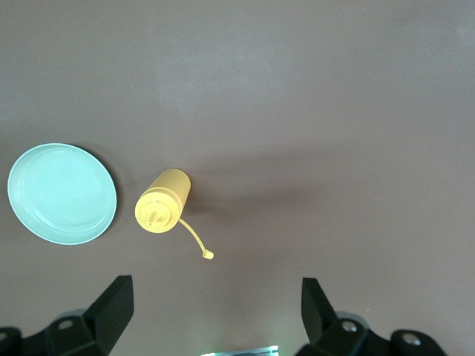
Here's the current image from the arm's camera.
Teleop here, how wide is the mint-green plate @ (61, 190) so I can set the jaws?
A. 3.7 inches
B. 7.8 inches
B.

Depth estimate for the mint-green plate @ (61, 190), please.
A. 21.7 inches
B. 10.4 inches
A.

